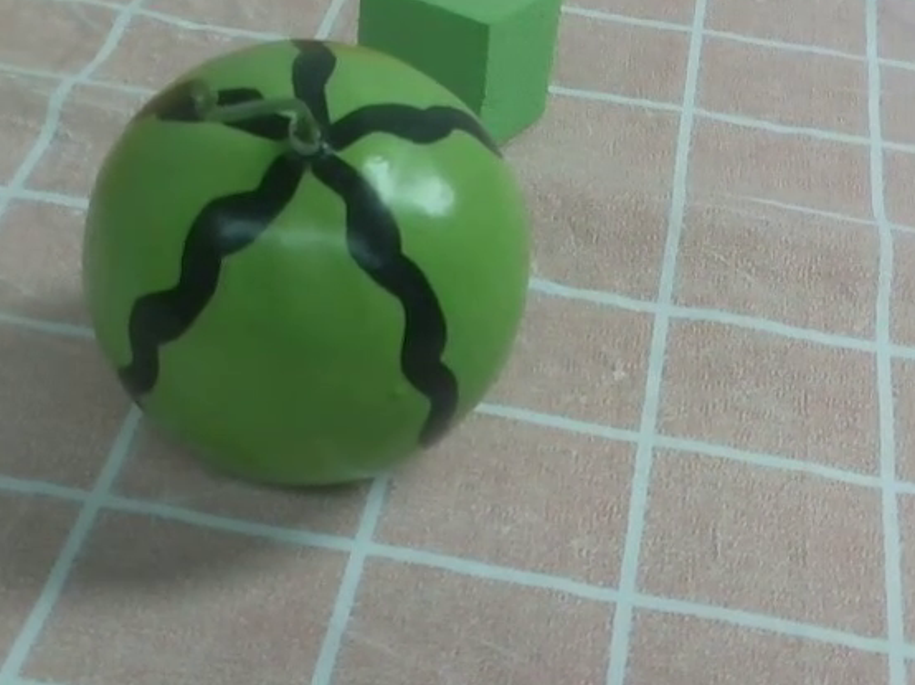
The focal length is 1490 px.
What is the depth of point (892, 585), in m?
0.28
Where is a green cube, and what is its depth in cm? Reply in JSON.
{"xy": [459, 10], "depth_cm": 33.0}
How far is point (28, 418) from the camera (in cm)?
28.2
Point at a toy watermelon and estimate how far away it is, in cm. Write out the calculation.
Pixel: (304, 246)
Endpoints: (120, 382), (492, 140)
Size in the image = √((492 − 120)² + (382 − 140)²) = 444 px
Physical size ≈ 7.2 cm
Distance = focal length × physical size ÷ size in the image = 1490 × 7.2 ÷ 444 = 24.2 cm
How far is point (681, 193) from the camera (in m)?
0.35
